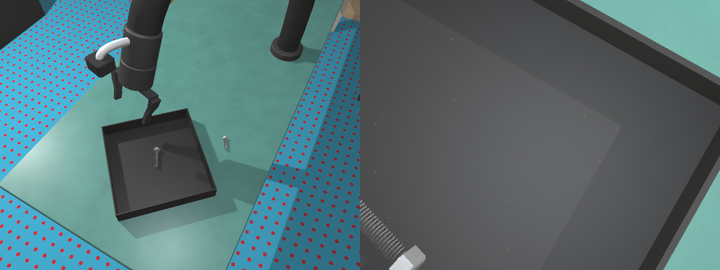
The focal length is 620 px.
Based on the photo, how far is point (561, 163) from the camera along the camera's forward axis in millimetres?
234

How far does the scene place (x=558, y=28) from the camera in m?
0.237

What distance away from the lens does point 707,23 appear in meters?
0.234

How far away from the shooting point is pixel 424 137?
0.788 feet

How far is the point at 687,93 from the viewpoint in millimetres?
231

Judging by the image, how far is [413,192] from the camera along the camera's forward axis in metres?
0.240

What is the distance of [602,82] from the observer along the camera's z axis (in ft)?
0.768

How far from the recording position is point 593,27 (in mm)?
221

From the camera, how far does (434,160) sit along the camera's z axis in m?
0.239
